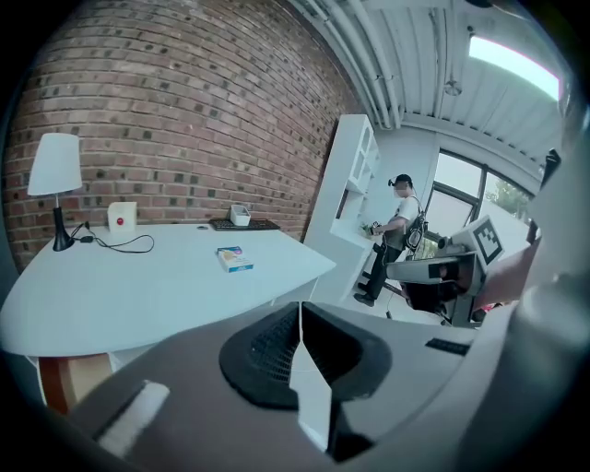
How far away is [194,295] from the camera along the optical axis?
0.28 meters

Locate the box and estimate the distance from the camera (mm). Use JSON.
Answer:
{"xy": [234, 259], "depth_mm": 446}

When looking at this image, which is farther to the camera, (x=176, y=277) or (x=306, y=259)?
(x=306, y=259)

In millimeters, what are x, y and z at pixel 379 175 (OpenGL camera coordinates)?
(1309, 932, -1936)

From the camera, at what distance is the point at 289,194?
1.14 meters

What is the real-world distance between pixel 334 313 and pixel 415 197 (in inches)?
66.30

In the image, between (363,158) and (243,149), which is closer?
(243,149)

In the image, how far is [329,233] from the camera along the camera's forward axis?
127.8 cm

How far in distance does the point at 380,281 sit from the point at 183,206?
6.274ft

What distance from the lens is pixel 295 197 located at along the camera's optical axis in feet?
3.98

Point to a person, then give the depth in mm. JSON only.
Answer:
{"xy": [395, 230], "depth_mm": 1272}

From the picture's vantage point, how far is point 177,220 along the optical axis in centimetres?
59.2

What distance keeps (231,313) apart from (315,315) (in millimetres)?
272

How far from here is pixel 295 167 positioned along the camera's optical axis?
1067 millimetres

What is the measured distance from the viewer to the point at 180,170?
20.32 inches

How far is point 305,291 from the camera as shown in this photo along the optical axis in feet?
2.52

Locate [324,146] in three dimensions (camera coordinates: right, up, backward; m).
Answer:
(0.272, 0.862, -1.218)

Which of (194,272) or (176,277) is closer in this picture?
(176,277)

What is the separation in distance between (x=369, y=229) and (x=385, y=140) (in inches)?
65.10
